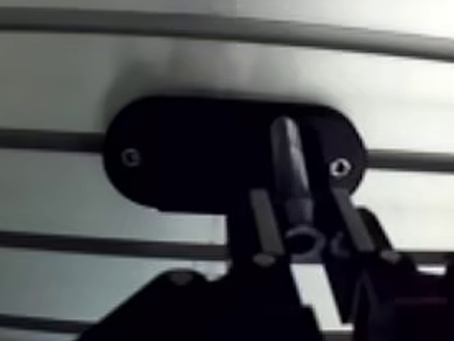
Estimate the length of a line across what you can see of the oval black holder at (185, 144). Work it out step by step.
Physical span ~ 10.3 cm
Edge pixels: (104, 151), (365, 162)
Apparent span = sqrt((365 - 104)**2 + (162 - 151)**2) = 261 px
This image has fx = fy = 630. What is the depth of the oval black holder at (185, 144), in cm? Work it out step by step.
Depth = focal length * physical span / apparent span = 630 * 10.3 / 261 = 24.9 cm
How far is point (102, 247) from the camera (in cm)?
27.9
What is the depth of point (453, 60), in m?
0.239
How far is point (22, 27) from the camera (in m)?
0.233
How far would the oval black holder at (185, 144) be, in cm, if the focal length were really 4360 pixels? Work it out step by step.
Depth = focal length * physical span / apparent span = 4360 * 10.3 / 261 = 172.1 cm
